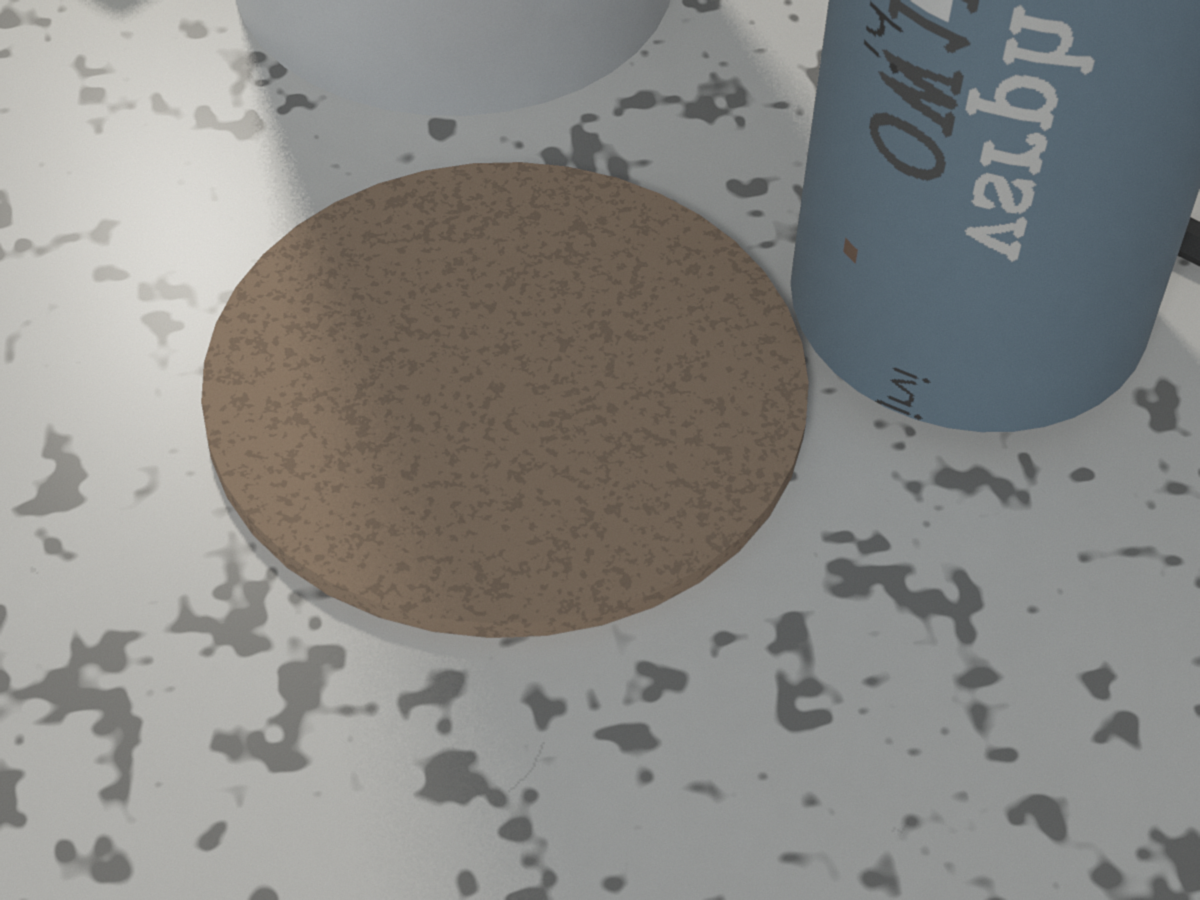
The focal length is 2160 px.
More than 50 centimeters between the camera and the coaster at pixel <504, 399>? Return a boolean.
False

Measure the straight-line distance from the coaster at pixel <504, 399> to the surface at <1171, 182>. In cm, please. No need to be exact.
11 centimeters.

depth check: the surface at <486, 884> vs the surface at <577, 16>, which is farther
The surface at <577, 16>.

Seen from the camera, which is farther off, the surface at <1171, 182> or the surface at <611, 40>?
The surface at <611, 40>.

